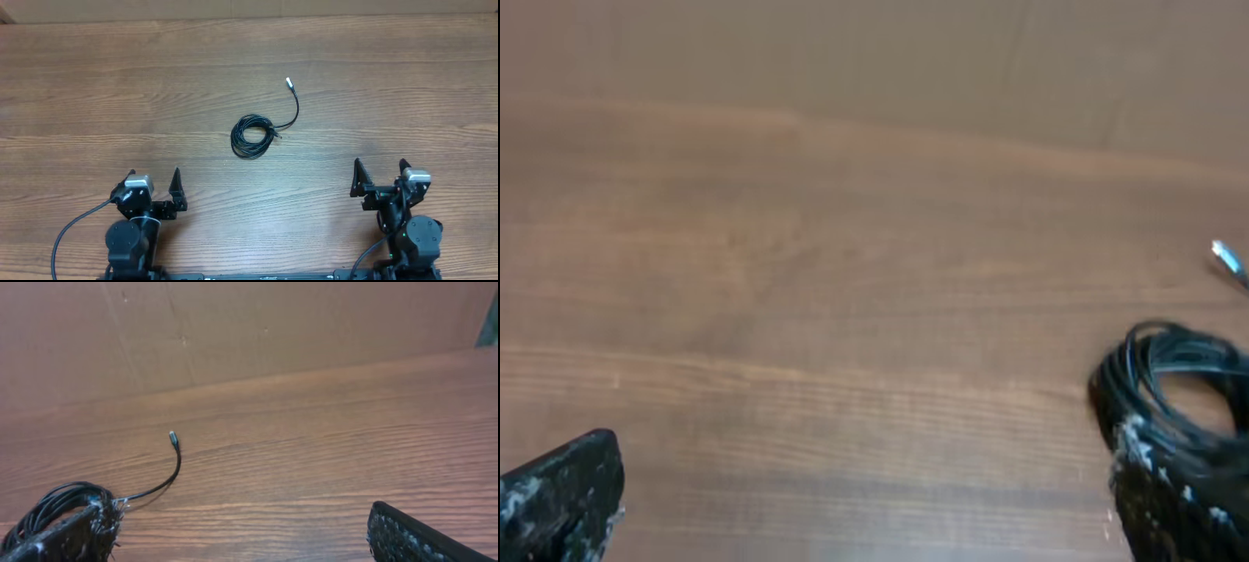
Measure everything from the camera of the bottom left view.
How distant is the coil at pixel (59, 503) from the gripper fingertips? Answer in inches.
14.4 in
